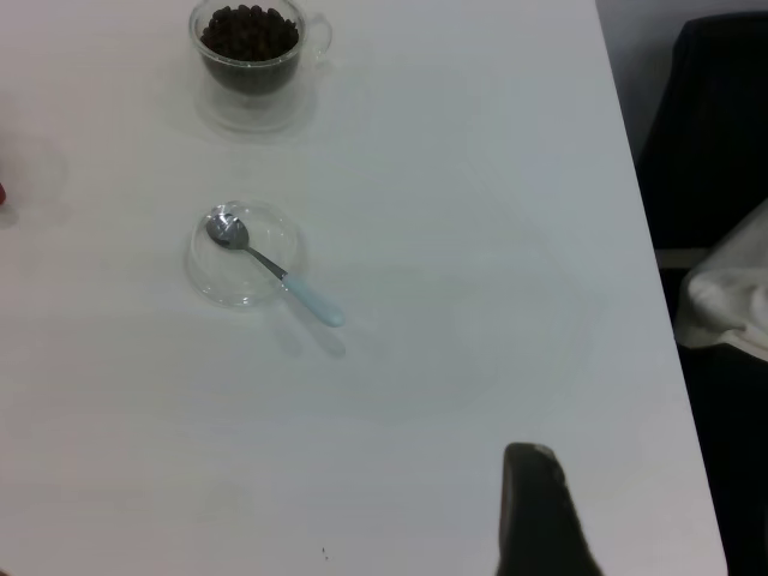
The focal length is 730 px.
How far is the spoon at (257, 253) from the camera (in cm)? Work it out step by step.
Physical span ≈ 12.5 cm
Edge pixels: (210, 218), (345, 319)
Span in pixels = sqrt((345 - 210)^2 + (319 - 218)^2) = 169 px
Distance from the camera = focal length * physical span / span in pixels = 730 * 12.5 / 169 = 54.0 cm
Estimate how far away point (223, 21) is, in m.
0.560
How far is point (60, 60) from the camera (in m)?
0.613
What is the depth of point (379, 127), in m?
0.611
